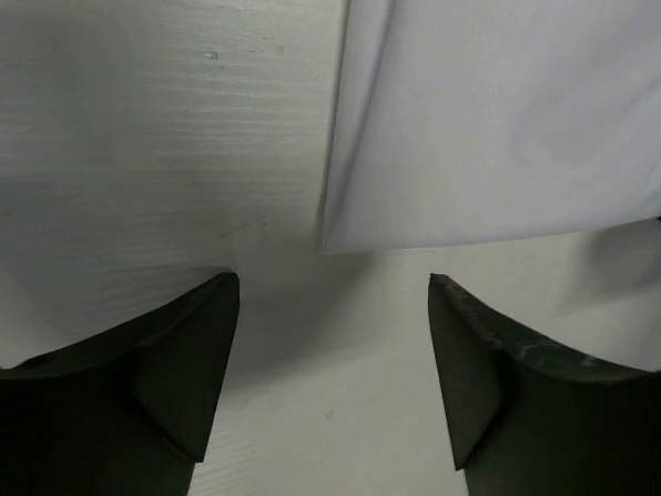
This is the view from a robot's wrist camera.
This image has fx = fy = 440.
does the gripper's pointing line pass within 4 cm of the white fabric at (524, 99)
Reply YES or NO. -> NO
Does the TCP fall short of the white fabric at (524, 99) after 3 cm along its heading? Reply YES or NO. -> YES
